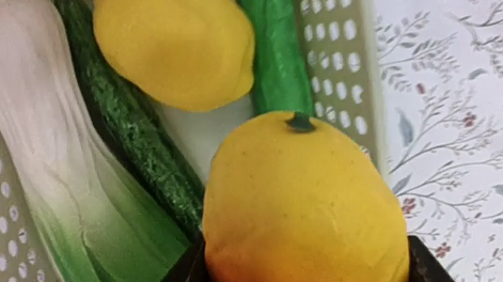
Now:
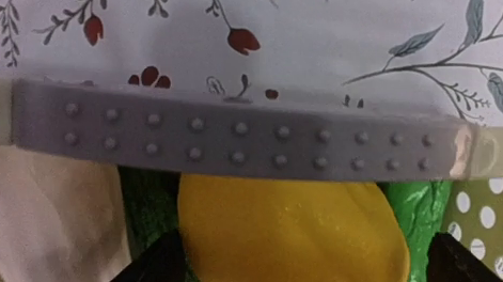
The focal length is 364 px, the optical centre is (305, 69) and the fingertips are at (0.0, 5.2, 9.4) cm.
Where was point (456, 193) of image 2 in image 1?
out of view
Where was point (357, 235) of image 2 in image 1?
[205, 4]
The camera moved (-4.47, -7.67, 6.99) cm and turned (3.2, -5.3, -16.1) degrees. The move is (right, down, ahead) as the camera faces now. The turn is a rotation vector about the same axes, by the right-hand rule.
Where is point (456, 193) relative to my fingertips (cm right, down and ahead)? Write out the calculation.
In image 1: out of view, so can't triangulate
Estimated depth ≈ 13.4 cm
Right of the camera ≈ 6.1 cm
Down from the camera ≈ 5.0 cm
Offset = (right, down, depth) − fingertips = (6.1, 5.0, 13.4) − (0.0, 5.2, 9.4) = (6.1, -0.2, 4.0) cm
Is that point where the fingertips would close? no
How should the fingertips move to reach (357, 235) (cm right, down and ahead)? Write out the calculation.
In image 1: (205, 4)
Lens distortion: too large to triangulate
Estimated depth ≈ 9.5 cm
Right of the camera ≈ 1.5 cm
Down from the camera ≈ 4.7 cm
Offset = (right, down, depth) − fingertips = (1.5, 4.7, 9.5) − (0.0, 5.2, 9.4) = (1.5, -0.5, 0.1) cm
Is that point where the fingertips would close? yes
